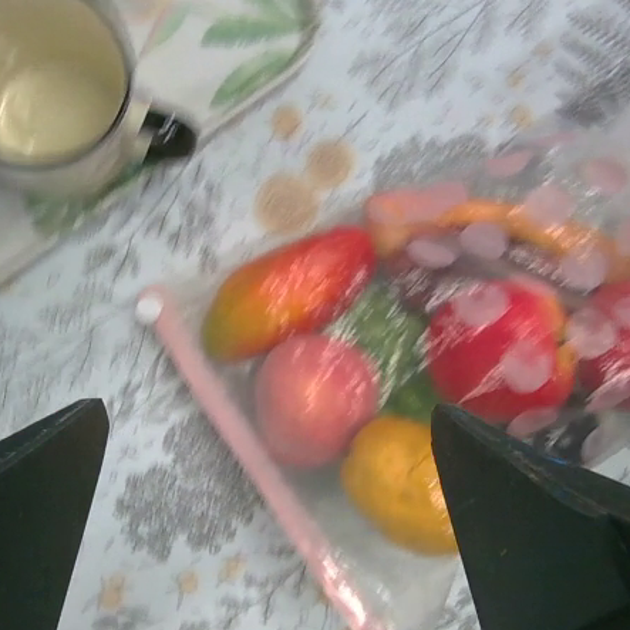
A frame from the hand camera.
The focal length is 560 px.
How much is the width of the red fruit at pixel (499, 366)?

63 millimeters.

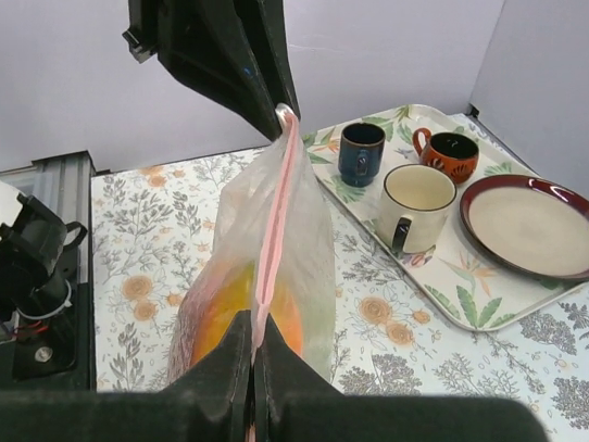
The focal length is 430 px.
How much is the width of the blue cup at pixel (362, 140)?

60 millimeters.

